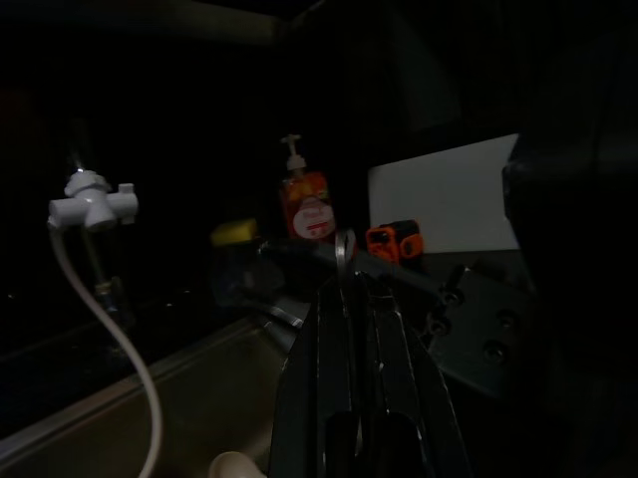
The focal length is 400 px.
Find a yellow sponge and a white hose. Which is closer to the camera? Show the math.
Yellow sponge: pixel (235, 231), depth ≈ 70.6 cm
White hose: pixel (146, 377), depth ≈ 53.5 cm
Comparison: 53.5 < 70.6
Closer to the camera: white hose
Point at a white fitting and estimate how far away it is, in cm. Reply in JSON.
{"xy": [93, 203], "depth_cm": 42.1}
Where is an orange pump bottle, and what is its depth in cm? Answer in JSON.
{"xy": [305, 203], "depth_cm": 71.7}
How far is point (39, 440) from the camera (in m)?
0.456
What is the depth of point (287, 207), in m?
0.714
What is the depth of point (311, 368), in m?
0.074
